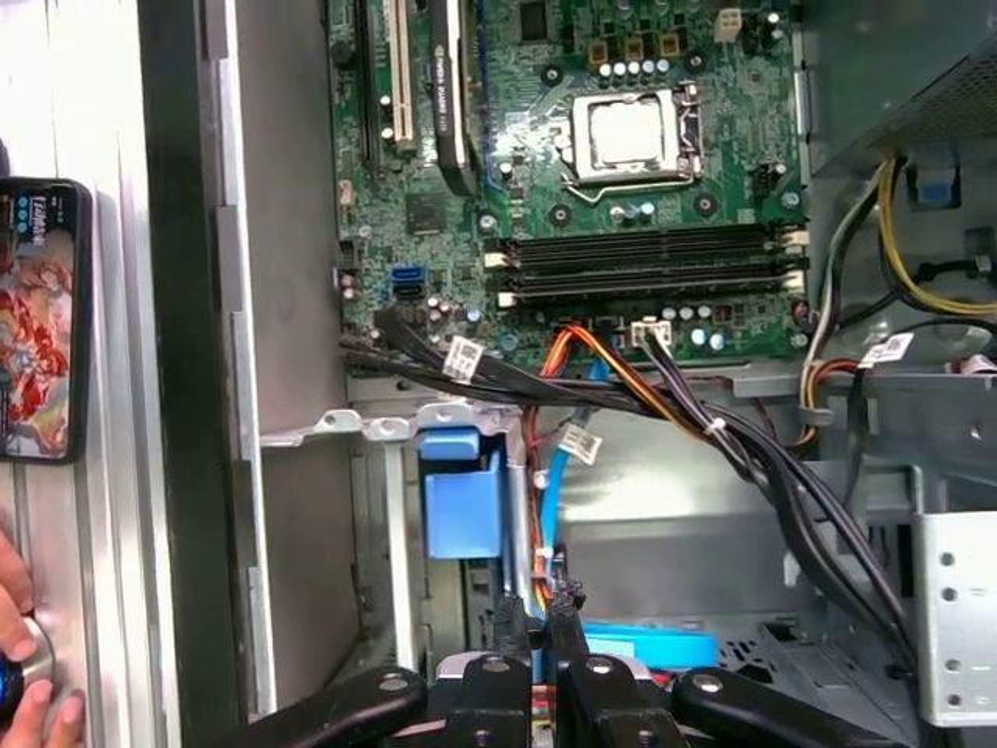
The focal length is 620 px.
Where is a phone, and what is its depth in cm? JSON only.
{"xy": [39, 320], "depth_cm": 35.5}
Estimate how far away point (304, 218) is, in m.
0.291
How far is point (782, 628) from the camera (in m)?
0.326
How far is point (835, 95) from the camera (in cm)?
29.4
